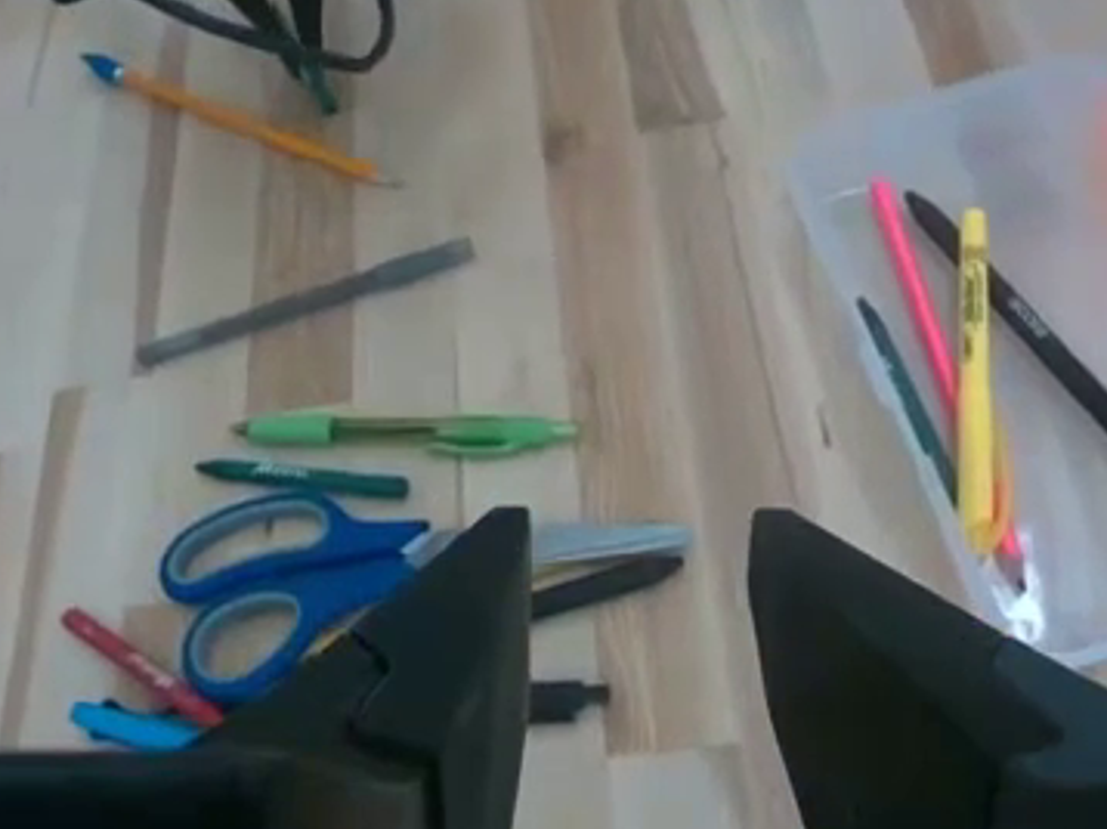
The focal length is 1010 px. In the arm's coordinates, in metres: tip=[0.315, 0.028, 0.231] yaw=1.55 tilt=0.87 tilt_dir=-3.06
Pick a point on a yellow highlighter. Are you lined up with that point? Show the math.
Yellow highlighter: pixel (981, 518)
Going straight down, the gripper lands at: (677, 798)
Error right in the picture ≈ 0.105 m
Error up in the picture ≈ 0.081 m
Picture right, in the arm's axes = (cos(yaw), sin(yaw)) = (cos(1.55), sin(1.55)) = (0.021, 1.000)
Picture up, in the arm's axes = (-sin(yaw), cos(yaw)) = (-1.000, 0.021)
Move = error right × picture right + error up × picture up = 0.105 × (0.021, 1.000) + 0.081 × (-1.000, 0.021) = (-0.079, 0.107) m
Target = tip + move = (0.315, 0.028) + (-0.079, 0.107) = (0.236, 0.135) m
Length of the move = √((-0.079)² + 0.107²) = 0.133 m
Lined up (within 0.02 m)? 0.133 ≥ 0.02, so no
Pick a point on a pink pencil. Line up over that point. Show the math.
Pink pencil: pixel (885, 193)
Going straight down, the gripper lands at: (677, 798)
Error right in the picture ≈ 0.099 m
Error up in the picture ≈ 0.226 m
Picture right, in the arm's axes = (cos(yaw), sin(yaw)) = (cos(1.55), sin(1.55)) = (0.021, 1.000)
Picture up, in the arm's axes = (-sin(yaw), cos(yaw)) = (-1.000, 0.021)
Move = error right × picture right + error up × picture up = 0.099 × (0.021, 1.000) + 0.226 × (-1.000, 0.021) = (-0.224, 0.104) m
Target = tip + move = (0.315, 0.028) + (-0.224, 0.104) = (0.091, 0.132) m
Length of the move = √((-0.224)² + 0.104²) = 0.247 m
Lined up before moving (within 0.02 m)? 0.247 ≥ 0.02, so no
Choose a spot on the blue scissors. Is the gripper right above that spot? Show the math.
Blue scissors: pixel (329, 579)
Going straight down, the gripper lands at: (677, 798)
Error right in the picture ≈ -0.120 m
Error up in the picture ≈ 0.074 m
Picture right, in the arm's axes = (cos(yaw), sin(yaw)) = (cos(1.55), sin(1.55)) = (0.021, 1.000)
Picture up, in the arm's axes = (-sin(yaw), cos(yaw)) = (-1.000, 0.021)
Move = error right × picture right + error up × picture up = -0.120 × (0.021, 1.000) + 0.074 × (-1.000, 0.021) = (-0.077, -0.118) m
Target = tip + move = (0.315, 0.028) + (-0.077, -0.118) = (0.238, -0.090) m
Length of the move = √((-0.077)² + (-0.118)²) = 0.141 m
Lined up (within 0.02 m)? 0.141 ≥ 0.02, so no
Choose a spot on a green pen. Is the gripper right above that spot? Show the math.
Green pen: pixel (465, 434)
Going straight down, the gripper lands at: (677, 798)
Error right in the picture ≈ -0.072 m
Error up in the picture ≈ 0.131 m
Picture right, in the arm's axes = (cos(yaw), sin(yaw)) = (cos(1.55), sin(1.55)) = (0.021, 1.000)
Picture up, in the arm's axes = (-sin(yaw), cos(yaw)) = (-1.000, 0.021)
Move = error right × picture right + error up × picture up = -0.072 × (0.021, 1.000) + 0.131 × (-1.000, 0.021) = (-0.133, -0.069) m
Target = tip + move = (0.315, 0.028) + (-0.133, -0.069) = (0.182, -0.041) m
Length of the move = √((-0.133)² + (-0.069)²) = 0.150 m
Lined up (within 0.02 m)? 0.150 ≥ 0.02, so no
